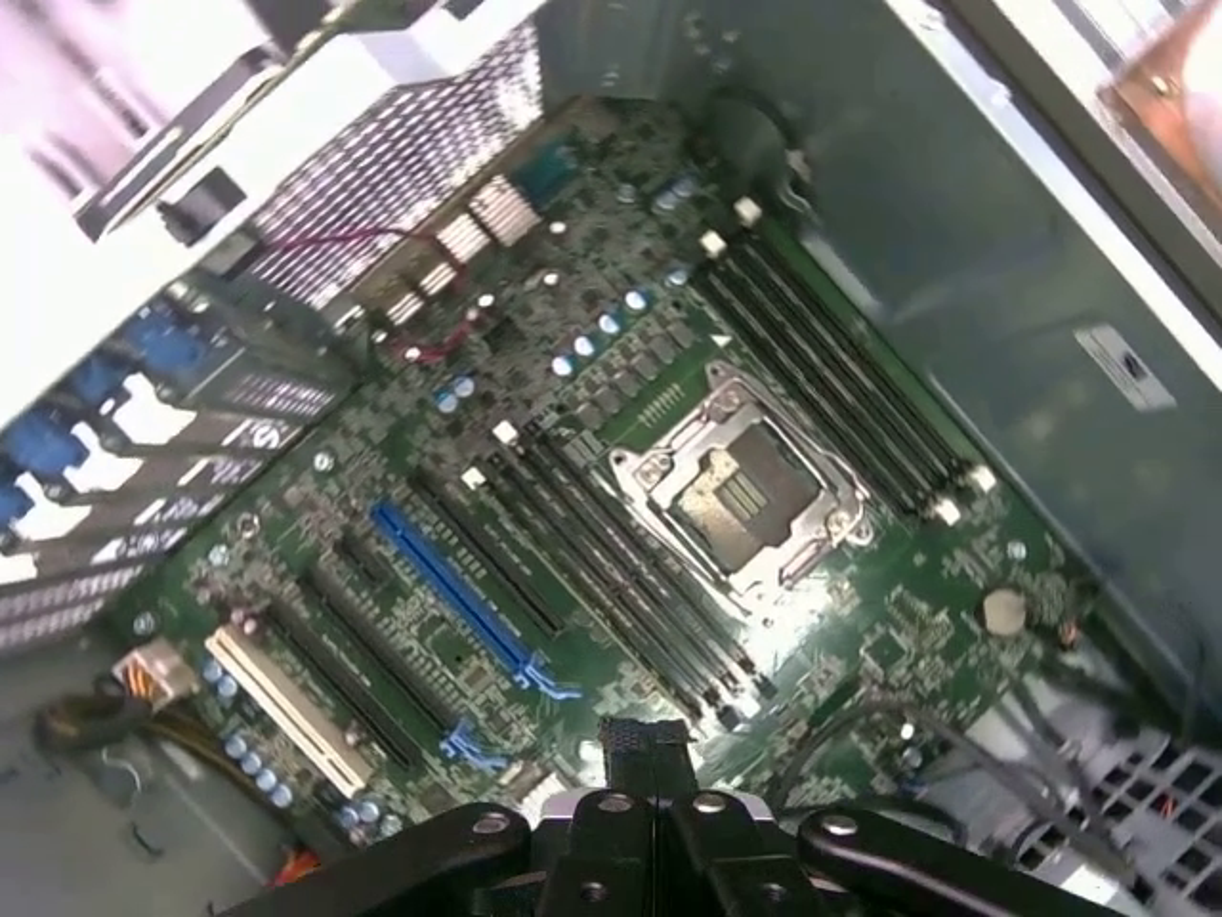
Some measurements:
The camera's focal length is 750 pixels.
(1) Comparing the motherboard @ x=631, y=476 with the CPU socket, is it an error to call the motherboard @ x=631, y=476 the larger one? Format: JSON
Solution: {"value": "no"}
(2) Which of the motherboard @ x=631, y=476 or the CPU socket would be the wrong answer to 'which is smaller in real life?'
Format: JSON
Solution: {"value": "the motherboard"}
